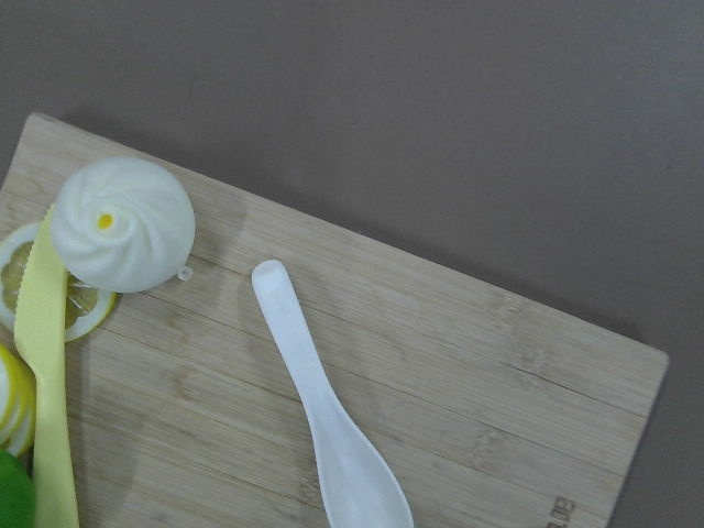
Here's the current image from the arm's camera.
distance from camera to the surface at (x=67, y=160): 0.239 m
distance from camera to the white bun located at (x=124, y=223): 0.203 m
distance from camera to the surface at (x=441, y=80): 0.259 m
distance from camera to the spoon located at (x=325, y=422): 0.231 m
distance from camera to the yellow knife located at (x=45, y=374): 0.232 m
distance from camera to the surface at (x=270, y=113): 0.257 m
